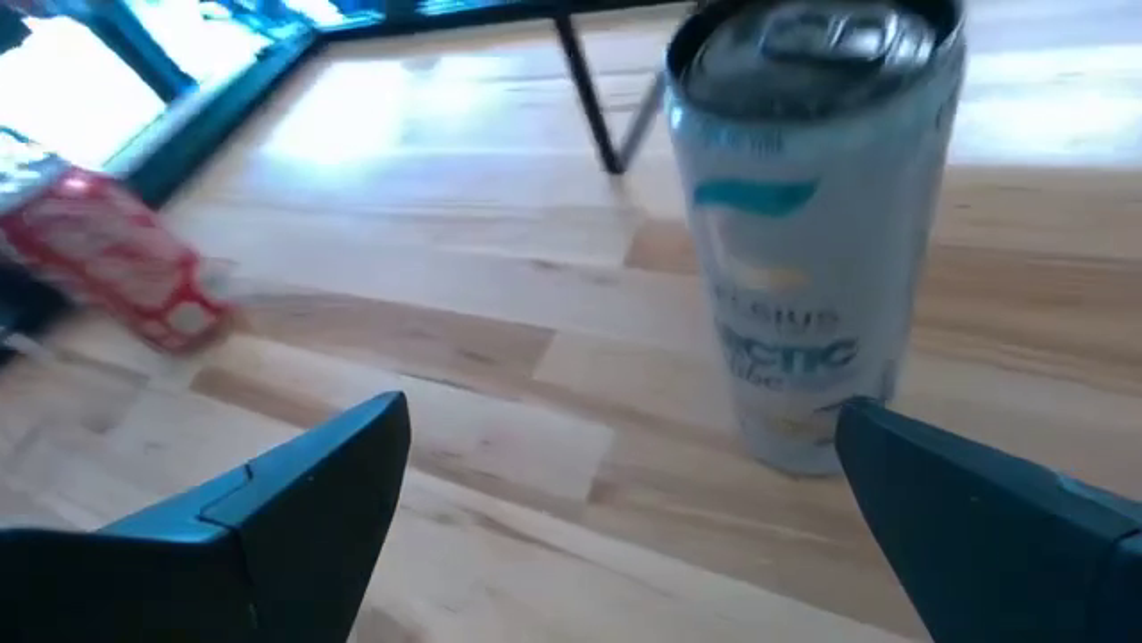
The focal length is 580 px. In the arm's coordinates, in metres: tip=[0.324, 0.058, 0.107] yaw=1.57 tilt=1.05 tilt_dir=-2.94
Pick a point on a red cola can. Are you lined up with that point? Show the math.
Red cola can: pixel (84, 234)
Spot straight below the gripper: (734, 582)
Offset right in the picture ≈ -0.314 m
Offset up in the picture ≈ 0.184 m
Picture right, in the arm's axes = (cos(yaw), sin(yaw)) = (cos(1.57), sin(1.57)) = (0.001, 1.000)
Picture up, in the arm's axes = (-sin(yaw), cos(yaw)) = (-1.000, 0.001)
Move = offset right × picture right + offset up × picture up = -0.314 × (0.001, 1.000) + 0.184 × (-1.000, 0.001) = (-0.184, -0.314) m
Goal = tip + move = (0.324, 0.058) + (-0.184, -0.314) = (0.140, -0.256) m
Length of the move = √((-0.184)² + (-0.314)²) = 0.364 m
Lined up (within 0.02 m)? 0.364 ≥ 0.02, so no
